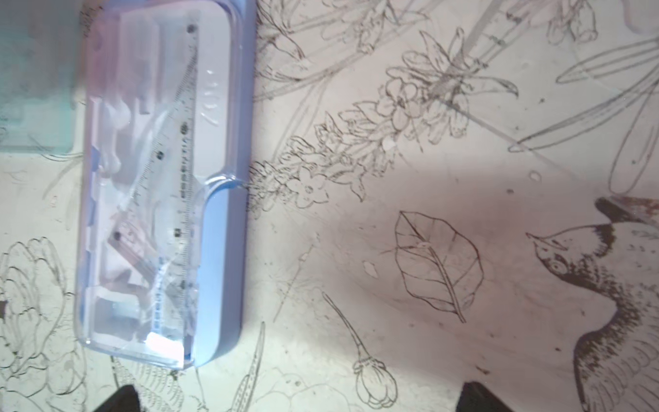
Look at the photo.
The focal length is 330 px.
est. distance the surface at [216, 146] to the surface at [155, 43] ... 2.7 in
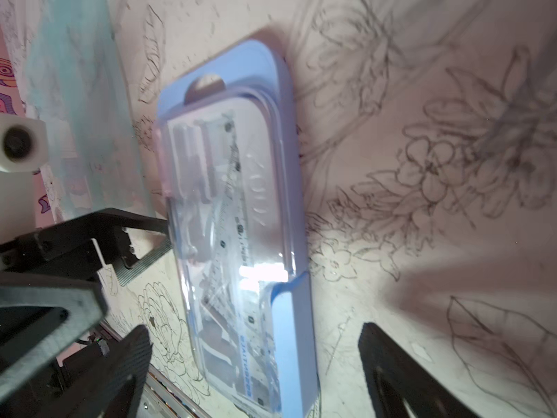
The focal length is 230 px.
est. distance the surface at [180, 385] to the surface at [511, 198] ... 13.1 in
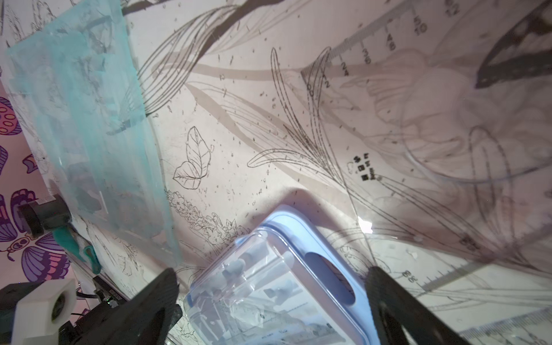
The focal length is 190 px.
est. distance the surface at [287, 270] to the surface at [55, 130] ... 17.2 in
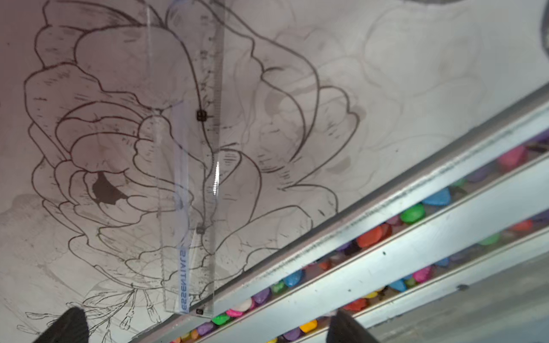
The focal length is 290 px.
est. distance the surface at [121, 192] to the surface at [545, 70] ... 6.1 in
